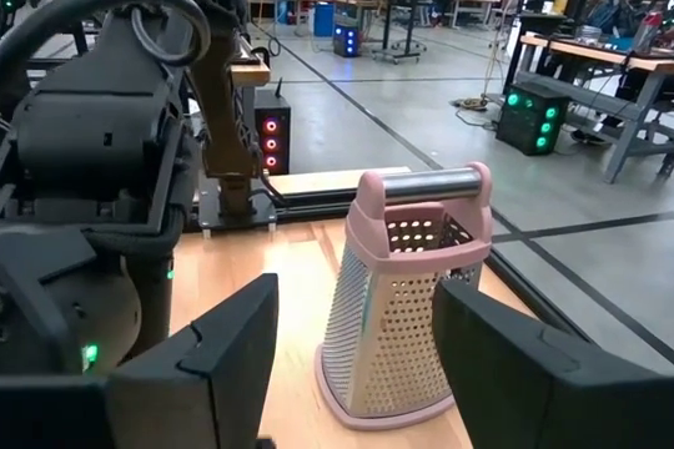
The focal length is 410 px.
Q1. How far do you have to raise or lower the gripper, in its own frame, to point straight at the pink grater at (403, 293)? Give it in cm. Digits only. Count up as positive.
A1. -11.4

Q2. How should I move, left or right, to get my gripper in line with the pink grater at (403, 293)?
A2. right

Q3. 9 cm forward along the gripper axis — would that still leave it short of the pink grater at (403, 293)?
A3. Yes

